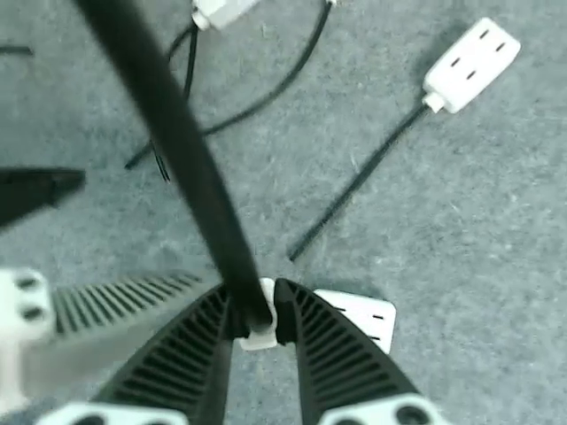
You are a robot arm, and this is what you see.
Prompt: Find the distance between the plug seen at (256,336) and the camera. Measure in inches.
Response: About 4.7 inches from the camera.

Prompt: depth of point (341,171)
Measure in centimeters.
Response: 25.3 centimeters.

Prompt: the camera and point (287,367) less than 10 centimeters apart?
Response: no

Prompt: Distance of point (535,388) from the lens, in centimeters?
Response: Roughly 22.4 centimeters.

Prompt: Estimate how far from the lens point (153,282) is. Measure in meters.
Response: 0.128 meters, roughly.

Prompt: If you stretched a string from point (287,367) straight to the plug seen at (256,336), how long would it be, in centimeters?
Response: Just about 14.1 centimeters.

